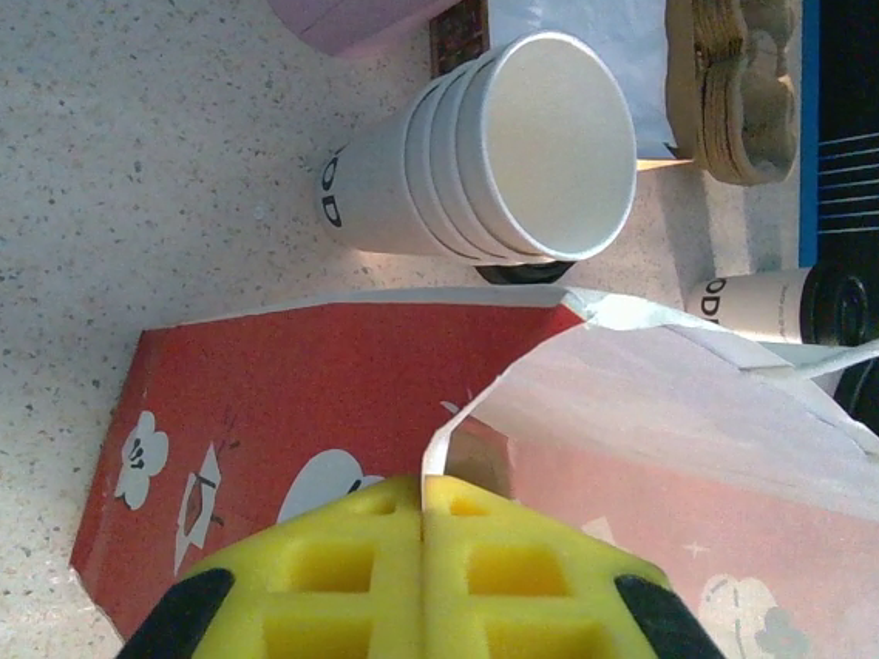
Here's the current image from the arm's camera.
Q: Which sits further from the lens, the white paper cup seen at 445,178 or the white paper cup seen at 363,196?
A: the white paper cup seen at 363,196
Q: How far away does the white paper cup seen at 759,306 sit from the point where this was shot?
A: 49.7 cm
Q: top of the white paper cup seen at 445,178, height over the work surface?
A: 14.0 cm
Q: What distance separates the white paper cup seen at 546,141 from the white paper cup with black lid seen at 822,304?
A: 33.0 cm
